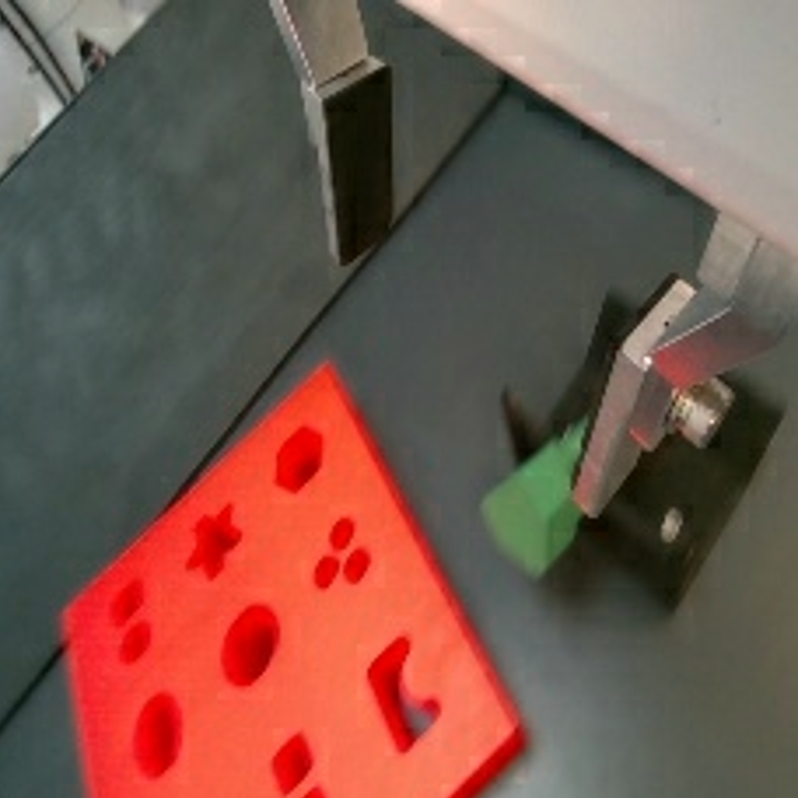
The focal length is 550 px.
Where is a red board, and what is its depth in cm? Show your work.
Position in the image: (281, 687)
Endpoints: (84, 768), (443, 579)
Size in the image = sqrt((443 - 84)**2 + (768 - 579)**2) = 406 px
Actual size ~ 24.1 cm
Distance = focal length * actual size / size in the image = 550 * 24.1 / 406 = 32.6 cm
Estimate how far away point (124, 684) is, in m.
0.349
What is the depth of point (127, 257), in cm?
42.3
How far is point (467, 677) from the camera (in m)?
0.292
